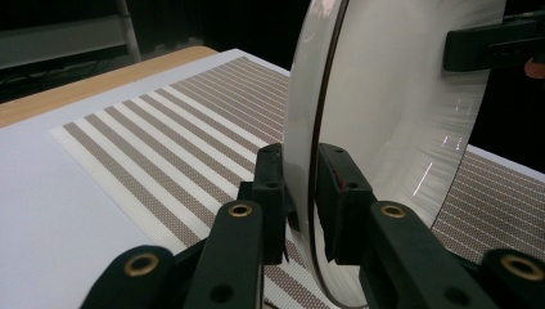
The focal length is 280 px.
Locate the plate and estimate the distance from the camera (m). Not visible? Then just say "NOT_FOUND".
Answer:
(x=387, y=97), 0.170 m
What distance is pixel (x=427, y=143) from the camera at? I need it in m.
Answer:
Around 0.204 m.
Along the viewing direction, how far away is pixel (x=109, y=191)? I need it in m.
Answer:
About 0.245 m.
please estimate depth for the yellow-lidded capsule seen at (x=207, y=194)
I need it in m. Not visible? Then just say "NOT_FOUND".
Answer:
NOT_FOUND
